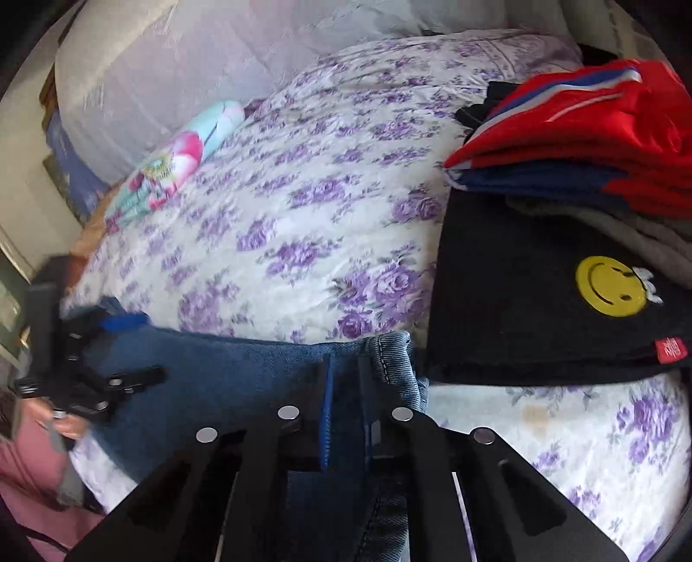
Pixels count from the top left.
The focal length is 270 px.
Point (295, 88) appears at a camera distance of 51 centimetres.
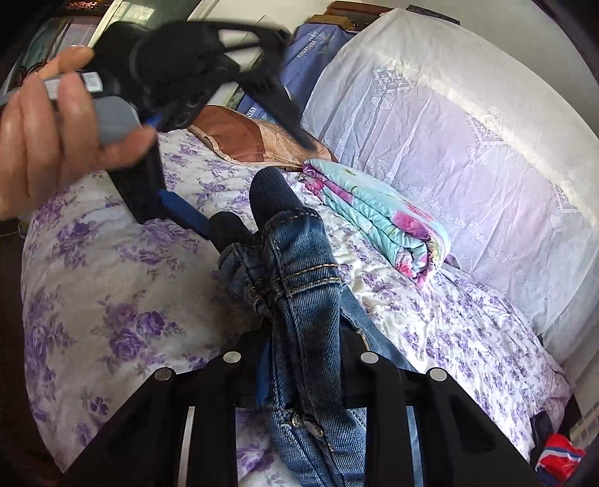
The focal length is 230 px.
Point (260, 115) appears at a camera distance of 113 centimetres.
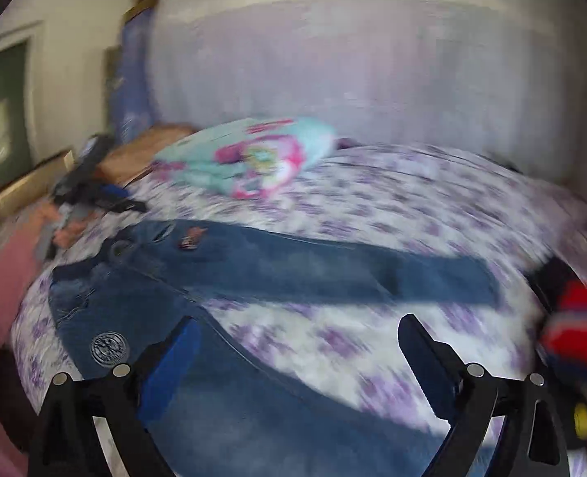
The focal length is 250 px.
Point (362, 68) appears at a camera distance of 63 centimetres.
